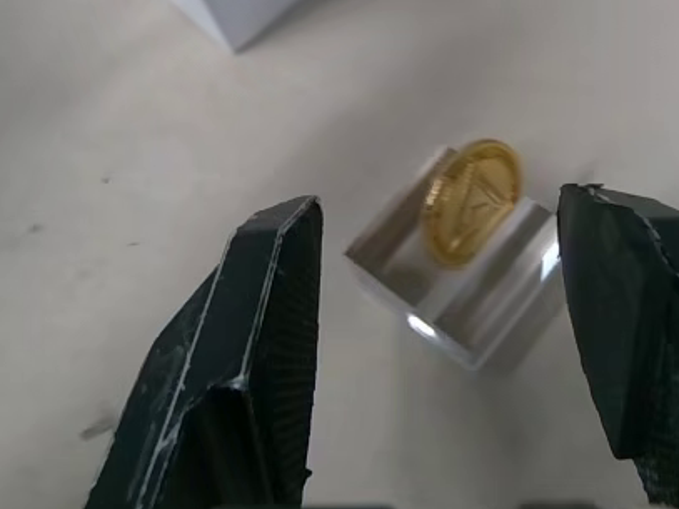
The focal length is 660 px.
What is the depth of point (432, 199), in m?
0.12
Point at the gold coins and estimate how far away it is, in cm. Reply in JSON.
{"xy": [472, 201], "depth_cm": 12.5}
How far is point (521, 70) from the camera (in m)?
0.15
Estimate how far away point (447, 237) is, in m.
0.12
